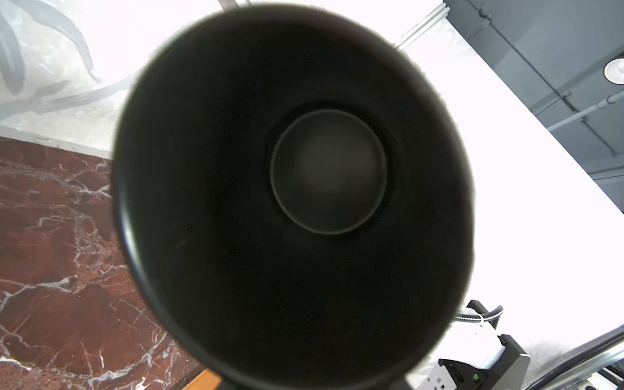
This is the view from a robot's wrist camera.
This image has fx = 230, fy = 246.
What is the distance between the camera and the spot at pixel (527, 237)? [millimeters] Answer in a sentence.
The spot at pixel (527, 237) lies at roughly 693 millimeters from the camera.
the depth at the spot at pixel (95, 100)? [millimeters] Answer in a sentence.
The depth of the spot at pixel (95, 100) is 400 millimeters.
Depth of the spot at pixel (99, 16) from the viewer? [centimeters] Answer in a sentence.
The spot at pixel (99, 16) has a depth from the camera of 32.0 centimeters.
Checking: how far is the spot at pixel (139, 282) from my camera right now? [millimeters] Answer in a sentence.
Looking through the camera, the spot at pixel (139, 282) is about 55 millimeters away.
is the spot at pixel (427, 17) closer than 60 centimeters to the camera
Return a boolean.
false
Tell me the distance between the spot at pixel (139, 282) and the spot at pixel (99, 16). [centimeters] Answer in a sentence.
The 3D distance between the spot at pixel (139, 282) and the spot at pixel (99, 16) comes to 44.3 centimeters.
